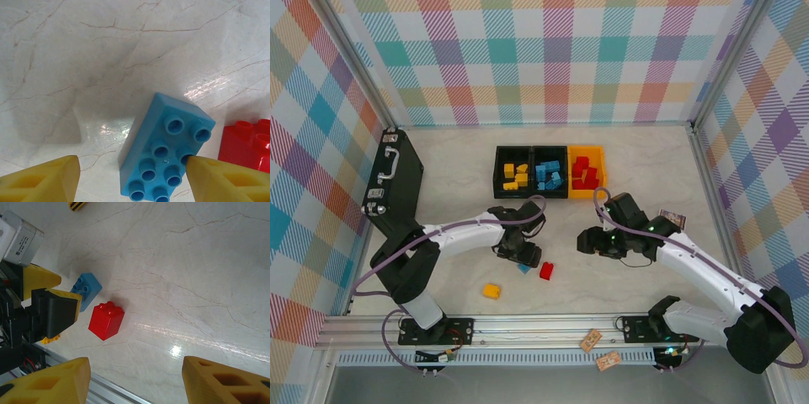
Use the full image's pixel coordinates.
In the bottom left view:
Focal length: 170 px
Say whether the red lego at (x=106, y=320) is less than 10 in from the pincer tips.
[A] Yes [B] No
A
